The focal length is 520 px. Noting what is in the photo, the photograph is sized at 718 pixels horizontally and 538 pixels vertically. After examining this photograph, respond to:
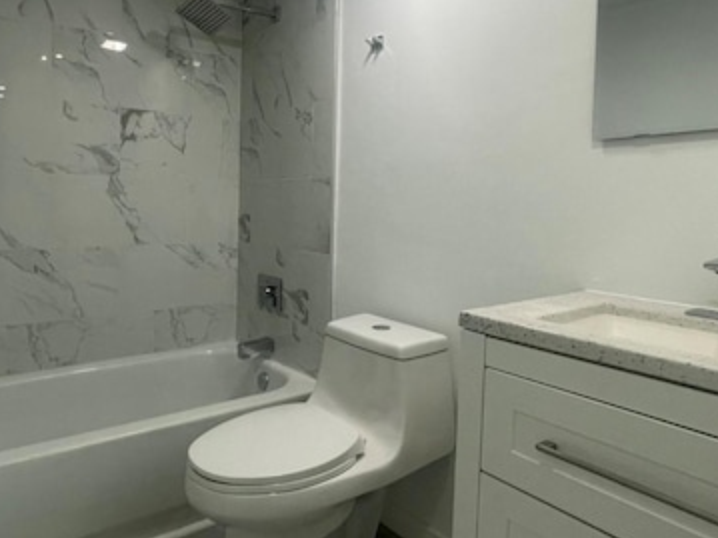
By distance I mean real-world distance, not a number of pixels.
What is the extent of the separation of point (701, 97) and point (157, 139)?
2.01m

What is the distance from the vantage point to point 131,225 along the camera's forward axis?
225cm

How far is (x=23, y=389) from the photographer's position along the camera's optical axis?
1952 mm

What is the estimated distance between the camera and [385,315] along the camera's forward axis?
1.91 metres

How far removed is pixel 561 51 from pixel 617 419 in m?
0.95

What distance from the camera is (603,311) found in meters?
1.29

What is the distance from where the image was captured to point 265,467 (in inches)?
52.0

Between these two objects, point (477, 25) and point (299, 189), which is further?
point (299, 189)

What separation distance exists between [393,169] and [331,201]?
0.34 m

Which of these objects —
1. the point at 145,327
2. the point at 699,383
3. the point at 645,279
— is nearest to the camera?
the point at 699,383

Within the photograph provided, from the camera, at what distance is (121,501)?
1595mm

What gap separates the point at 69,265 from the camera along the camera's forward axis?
2089 millimetres

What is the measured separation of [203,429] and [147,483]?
23cm

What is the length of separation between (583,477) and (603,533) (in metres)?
0.08

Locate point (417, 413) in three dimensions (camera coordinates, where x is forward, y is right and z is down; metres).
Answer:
(1.60, 0.15, 0.41)

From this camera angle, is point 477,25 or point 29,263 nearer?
point 477,25

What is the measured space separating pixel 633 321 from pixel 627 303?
0.06 meters

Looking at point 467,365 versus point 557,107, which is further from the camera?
point 557,107

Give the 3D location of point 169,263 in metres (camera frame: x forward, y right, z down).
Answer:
(2.41, -0.94, -0.04)

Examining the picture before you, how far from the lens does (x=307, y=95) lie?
2.14m

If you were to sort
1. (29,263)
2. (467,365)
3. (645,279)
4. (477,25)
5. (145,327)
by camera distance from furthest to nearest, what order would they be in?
(145,327) → (29,263) → (477,25) → (645,279) → (467,365)

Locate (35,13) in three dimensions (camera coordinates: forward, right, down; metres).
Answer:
(1.85, -1.33, -1.05)

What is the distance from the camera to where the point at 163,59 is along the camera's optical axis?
223 centimetres
